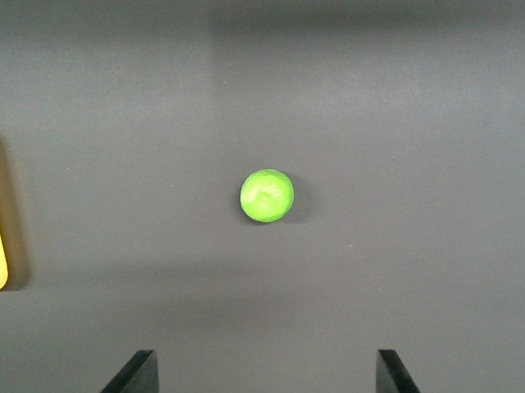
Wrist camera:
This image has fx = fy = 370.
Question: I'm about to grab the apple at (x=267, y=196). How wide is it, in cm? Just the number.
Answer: 7.7

